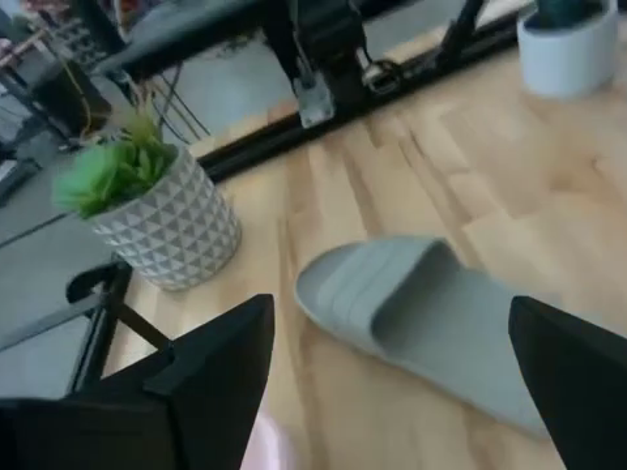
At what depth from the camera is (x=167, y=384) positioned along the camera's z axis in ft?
0.210

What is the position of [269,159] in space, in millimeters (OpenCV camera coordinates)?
(-63, -111, 636)

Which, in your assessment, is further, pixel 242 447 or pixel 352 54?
pixel 352 54

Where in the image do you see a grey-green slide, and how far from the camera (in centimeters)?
(436, 325), 30.5 centimeters

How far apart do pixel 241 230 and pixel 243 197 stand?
2.84 inches

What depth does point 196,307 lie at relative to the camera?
476 mm

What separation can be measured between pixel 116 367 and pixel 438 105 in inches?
19.30

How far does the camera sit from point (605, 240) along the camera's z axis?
314 millimetres

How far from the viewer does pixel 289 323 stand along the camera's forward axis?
0.402 meters

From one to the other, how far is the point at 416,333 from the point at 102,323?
37.4 cm

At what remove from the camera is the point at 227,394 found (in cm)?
7.9

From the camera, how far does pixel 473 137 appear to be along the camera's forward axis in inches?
18.54

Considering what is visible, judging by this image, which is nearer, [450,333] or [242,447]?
[242,447]

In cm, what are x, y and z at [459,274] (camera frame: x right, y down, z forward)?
(11.5, 3.1, 32.3)

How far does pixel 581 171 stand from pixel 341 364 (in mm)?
282

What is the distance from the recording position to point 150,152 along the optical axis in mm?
468

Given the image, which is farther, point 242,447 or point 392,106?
point 392,106

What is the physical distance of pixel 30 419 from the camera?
0.128 feet
